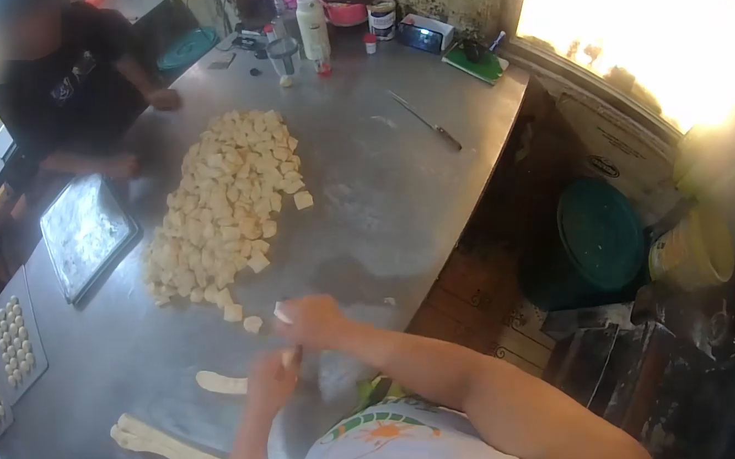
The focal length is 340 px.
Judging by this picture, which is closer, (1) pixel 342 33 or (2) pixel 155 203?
(2) pixel 155 203

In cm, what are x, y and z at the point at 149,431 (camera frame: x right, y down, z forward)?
(-48.8, 48.7, 56.3)

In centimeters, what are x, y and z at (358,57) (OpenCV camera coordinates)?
(-1.9, -58.6, 105.6)

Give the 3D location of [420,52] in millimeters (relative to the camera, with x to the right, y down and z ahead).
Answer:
(202, -615, 1069)

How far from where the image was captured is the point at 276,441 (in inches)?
23.37

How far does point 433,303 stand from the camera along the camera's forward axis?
150.2cm

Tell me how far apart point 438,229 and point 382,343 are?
15.14 inches

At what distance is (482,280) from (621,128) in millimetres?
851

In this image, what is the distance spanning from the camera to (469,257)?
141.4 cm

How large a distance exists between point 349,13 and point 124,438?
57.87 inches

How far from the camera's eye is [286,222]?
80.3 centimetres

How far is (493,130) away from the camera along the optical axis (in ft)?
2.955

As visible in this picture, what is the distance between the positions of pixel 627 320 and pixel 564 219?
0.472 m

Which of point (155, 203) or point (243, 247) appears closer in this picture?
point (243, 247)

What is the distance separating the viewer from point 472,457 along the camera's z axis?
0.220 m

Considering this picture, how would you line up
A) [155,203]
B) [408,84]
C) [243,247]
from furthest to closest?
[408,84]
[155,203]
[243,247]

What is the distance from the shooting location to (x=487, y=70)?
100.0 centimetres

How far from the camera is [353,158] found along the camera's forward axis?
87.5 cm

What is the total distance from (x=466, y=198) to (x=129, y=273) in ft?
3.025

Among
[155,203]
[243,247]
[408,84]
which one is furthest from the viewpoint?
[408,84]

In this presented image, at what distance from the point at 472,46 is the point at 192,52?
167.6 cm

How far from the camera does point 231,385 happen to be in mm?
632

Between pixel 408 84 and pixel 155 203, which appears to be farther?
pixel 408 84
